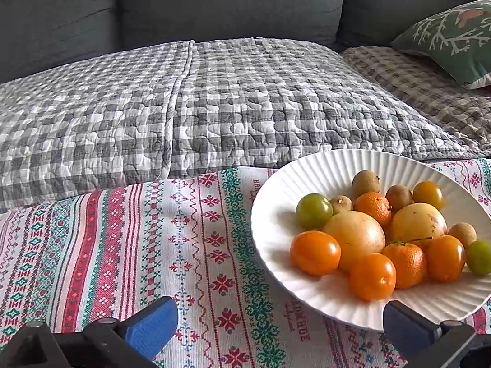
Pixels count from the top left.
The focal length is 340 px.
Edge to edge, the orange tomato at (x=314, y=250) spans 3.5 cm.
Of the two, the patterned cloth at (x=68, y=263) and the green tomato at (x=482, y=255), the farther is the patterned cloth.
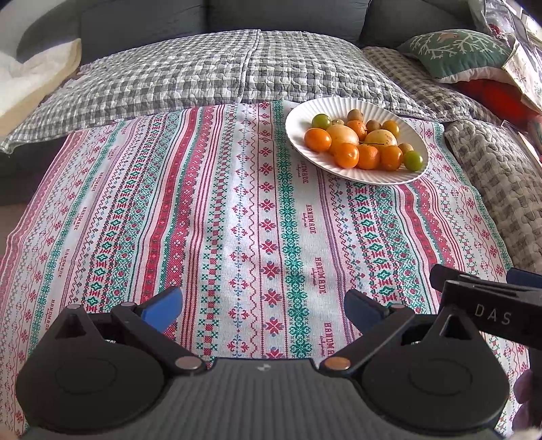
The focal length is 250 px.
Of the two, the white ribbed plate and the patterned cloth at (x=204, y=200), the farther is the white ribbed plate.
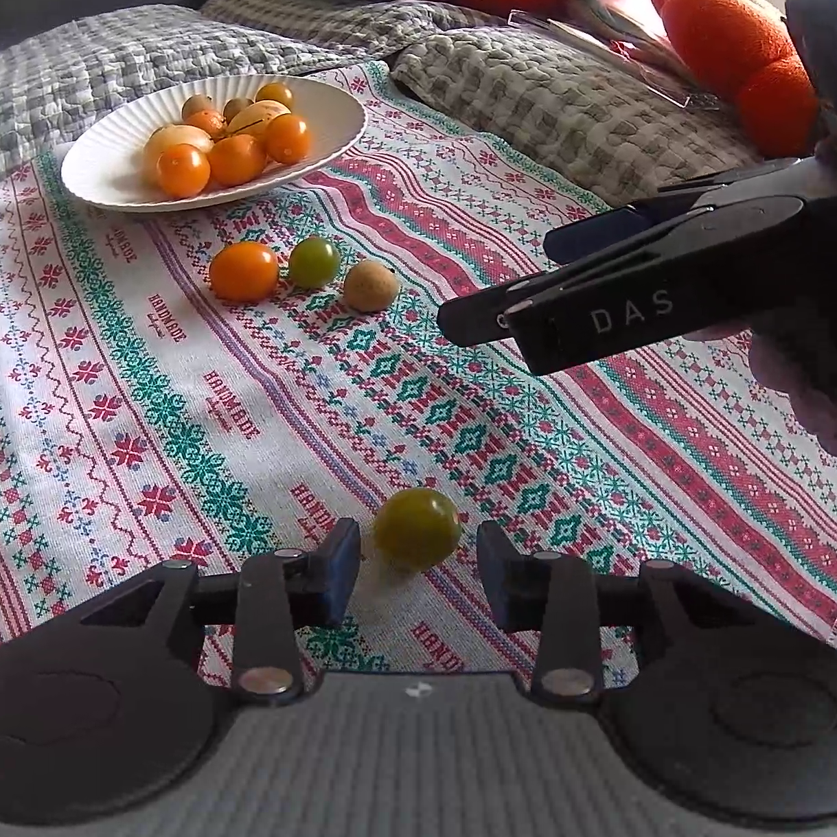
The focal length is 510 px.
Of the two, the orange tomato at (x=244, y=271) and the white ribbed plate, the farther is the white ribbed plate.
